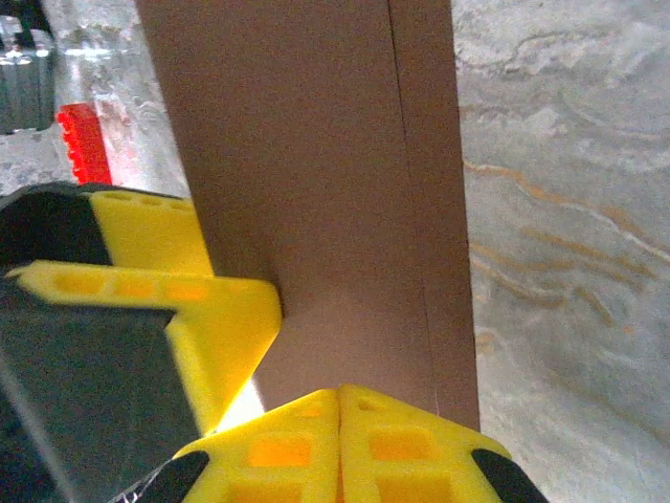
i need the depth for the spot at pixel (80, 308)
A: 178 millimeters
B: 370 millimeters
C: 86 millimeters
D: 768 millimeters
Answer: C
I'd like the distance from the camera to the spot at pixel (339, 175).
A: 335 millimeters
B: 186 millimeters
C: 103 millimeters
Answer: C
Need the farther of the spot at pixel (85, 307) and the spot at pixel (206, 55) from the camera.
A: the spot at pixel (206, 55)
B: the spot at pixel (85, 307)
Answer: A
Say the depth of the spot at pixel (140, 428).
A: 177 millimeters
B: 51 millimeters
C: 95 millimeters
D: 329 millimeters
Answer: C
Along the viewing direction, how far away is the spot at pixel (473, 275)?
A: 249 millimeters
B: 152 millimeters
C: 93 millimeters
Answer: C
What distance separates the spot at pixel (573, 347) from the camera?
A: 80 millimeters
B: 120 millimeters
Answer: A
